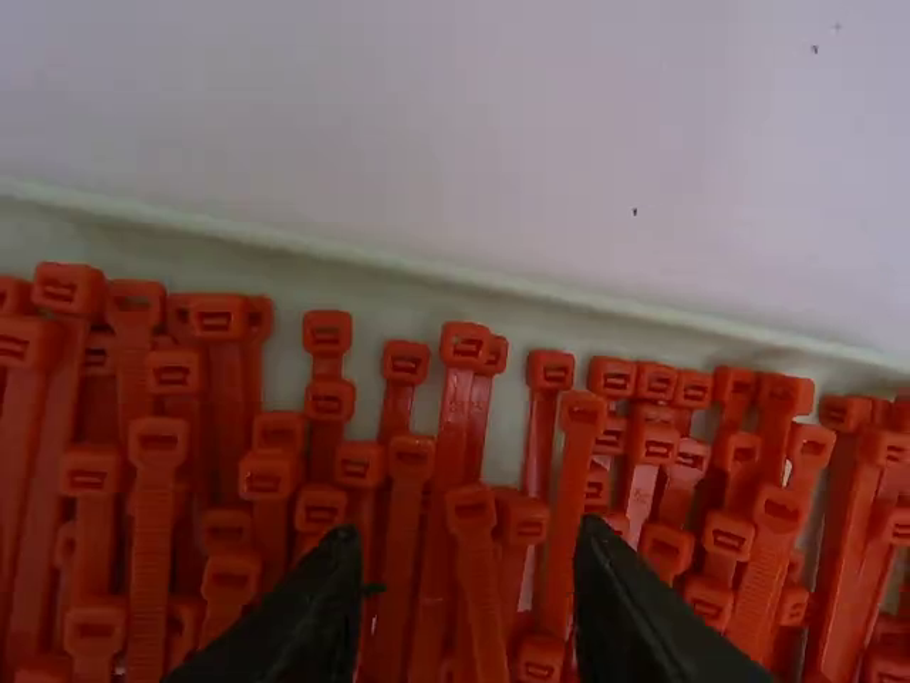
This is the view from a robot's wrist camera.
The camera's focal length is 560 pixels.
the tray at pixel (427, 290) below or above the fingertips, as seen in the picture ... above
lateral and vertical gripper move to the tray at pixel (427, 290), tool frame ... left 9 millimeters, then up 33 millimeters
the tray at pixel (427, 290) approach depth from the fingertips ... 36 millimeters
